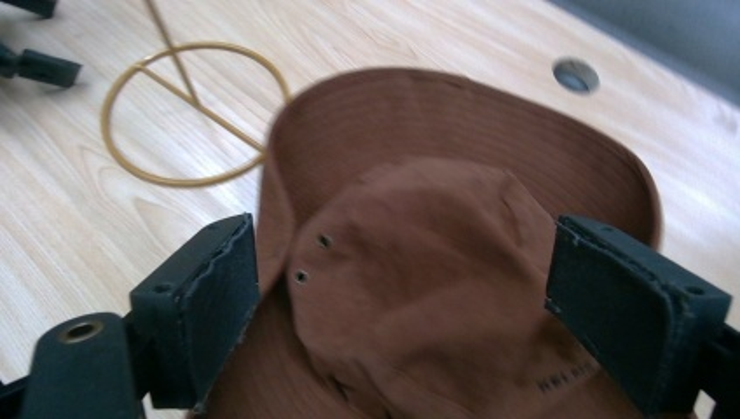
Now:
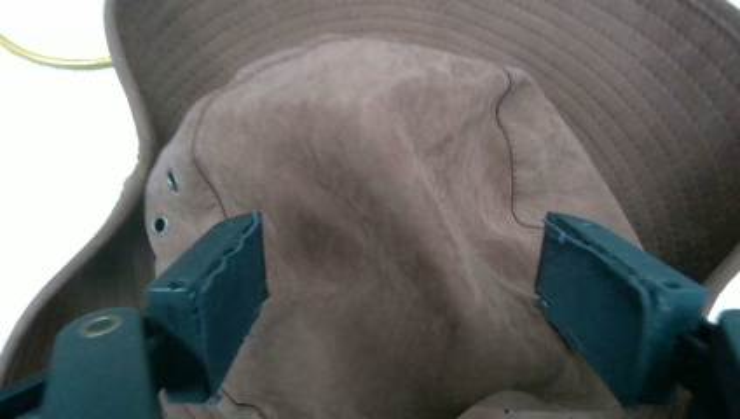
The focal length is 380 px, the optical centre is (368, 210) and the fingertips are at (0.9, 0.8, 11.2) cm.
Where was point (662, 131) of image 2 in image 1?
[589, 204]
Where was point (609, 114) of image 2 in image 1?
[556, 196]
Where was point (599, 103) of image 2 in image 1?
[548, 190]
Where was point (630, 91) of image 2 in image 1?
[565, 183]
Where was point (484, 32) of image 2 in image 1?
[470, 153]
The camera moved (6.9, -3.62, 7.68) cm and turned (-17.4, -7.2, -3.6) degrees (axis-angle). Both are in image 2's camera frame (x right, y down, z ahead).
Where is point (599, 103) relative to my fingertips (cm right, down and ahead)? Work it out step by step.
Same point in image 1: (548, 190)
Lens distortion: small
With the camera's turn undone = (548, 190) rotated by (17.4, 7.2, 3.6) degrees = (630, 77)
Parallax in x = 630 − 599 = 31 px
Pixels from centre = 630 − 368 = 262 px
Depth = (focal length × move right − pixels from centre × move ahead) / parallax = (380 × 6.9 − 262 × 7.68) / 31 = (2622 − 2012.16) / 31 = 609.84 / 31 = 19.7 cm
Right of the camera = (x − centre x) × depth / focal length = (599 − 368) × 19.7 / 380 = 12.0 cm
Down from the camera = (y − centre y) × depth / focal length = (103 − 210) × 19.7 / 380 = -5.5 cm
From the fingertips = (right, down, depth) − fingertips = (12.0, -5.5, 19.7) − (0.9, 0.8, 11.2) = (11.1, -6.3, 8.5) cm
If I closed now, would that point be between the fingertips? no
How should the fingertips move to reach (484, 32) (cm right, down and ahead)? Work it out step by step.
Same point in image 1: (470, 153)
Lens distortion: small
With the camera's turn undone = (470, 153) rotated by (17.4, 7.2, 3.6) degrees = (545, 29)
Parallax in x = 545 − 484 = 61 px
Pixels from centre = 545 − 368 = 177 px
Depth = (focal length × move right − pixels from centre × move ahead) / parallax = (380 × 6.9 − 177 × 7.68) / 61 = (2622 − 1359.36) / 61 = 1262.64 / 61 = 20.7 cm
Right of the camera = (x − centre x) × depth / focal length = (484 − 368) × 20.7 / 380 = 6.3 cm
Down from the camera = (y − centre y) × depth / focal length = (32 − 210) × 20.7 / 380 = -9.7 cm
From the fingertips = (right, down, depth) − fingertips = (6.3, -9.7, 20.7) − (0.9, 0.8, 11.2) = (5.4, -10.5, 9.5) cm
If I closed now, would that point be between the fingertips? no
